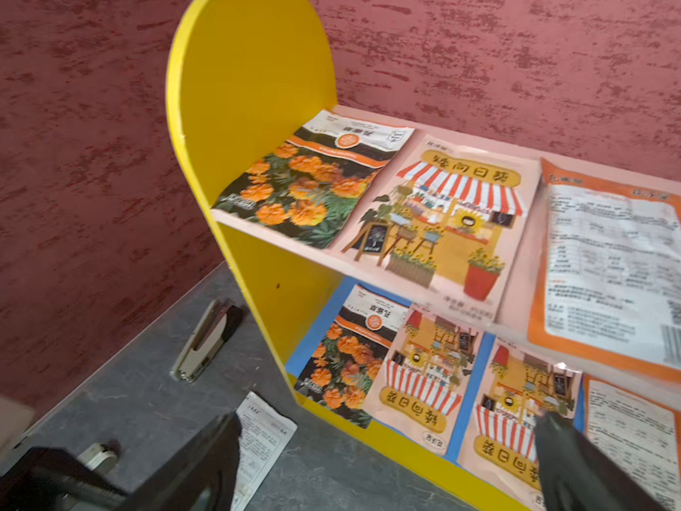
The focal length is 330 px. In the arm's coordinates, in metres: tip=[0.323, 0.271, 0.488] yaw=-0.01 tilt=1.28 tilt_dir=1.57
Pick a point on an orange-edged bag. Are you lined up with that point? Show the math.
Orange-edged bag: pixel (631, 273)
Where the gripper would land if lowered vertically: (387, 493)
Error right in the picture ≈ 0.159 m
Error up in the picture ≈ 0.110 m
Picture right, in the arm's axes = (cos(yaw), sin(yaw)) = (cos(-0.01), sin(-0.01)) = (1.000, -0.010)
Picture up, in the arm's axes = (-sin(yaw), cos(yaw)) = (0.010, 1.000)
Move = error right * picture right + error up * picture up = 0.159 * (1.000, -0.010) + 0.110 * (0.010, 1.000) = (0.160, 0.108) m
New position = tip + move = (0.323, 0.271) + (0.160, 0.108) = (0.483, 0.379) m
Distance to move = sqrt(0.160^2 + 0.108^2) = 0.193 m
Lined up (within 0.02 m)? 0.193 >= 0.02, so no
